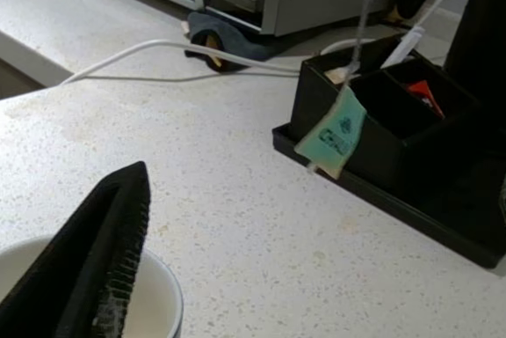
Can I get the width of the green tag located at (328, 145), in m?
0.038 m
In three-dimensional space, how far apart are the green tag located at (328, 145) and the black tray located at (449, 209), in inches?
4.8 in
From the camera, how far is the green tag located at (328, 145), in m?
0.513 m
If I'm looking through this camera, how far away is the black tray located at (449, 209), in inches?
20.0 in
